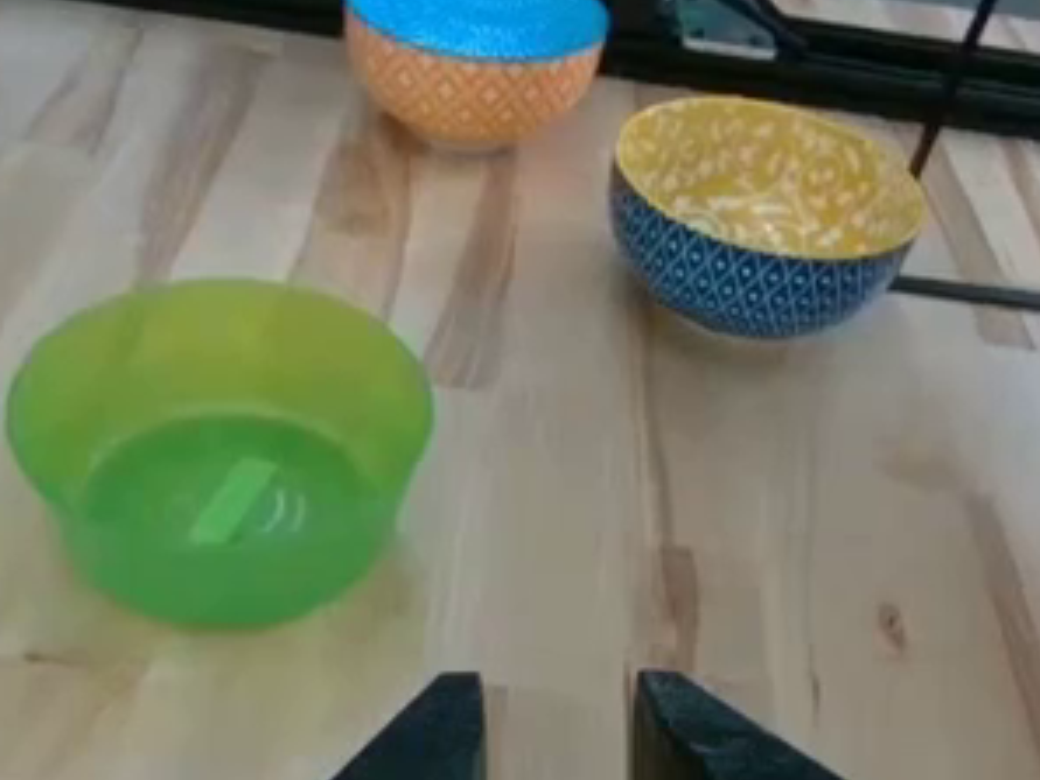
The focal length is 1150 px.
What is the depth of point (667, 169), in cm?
46.7
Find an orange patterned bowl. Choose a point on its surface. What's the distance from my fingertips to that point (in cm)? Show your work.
Where the fingertips would meet: at (584, 738), depth: about 10.9 cm
Orange patterned bowl: at (428, 1), depth: about 54.1 cm
Ahead = object depth - fingertip depth = 54.1 - 10.9 = 43.2 cm
Right of the fingertips: about -3.2 cm
Down from the fingertips: about -27.7 cm
Distance = sqrt(ahead^2 + right^2 + down^2) = sqrt(43.2^2 + (-3.2)^2 + (-27.7)^2) = 51.4 cm
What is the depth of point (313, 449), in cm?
37.3
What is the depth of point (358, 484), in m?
0.363
